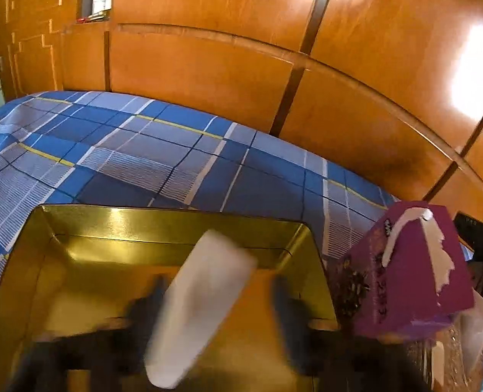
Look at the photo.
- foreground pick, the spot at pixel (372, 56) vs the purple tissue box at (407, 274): the purple tissue box at (407, 274)
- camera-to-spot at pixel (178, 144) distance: 34 centimeters
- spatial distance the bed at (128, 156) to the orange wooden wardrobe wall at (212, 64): 22 centimeters
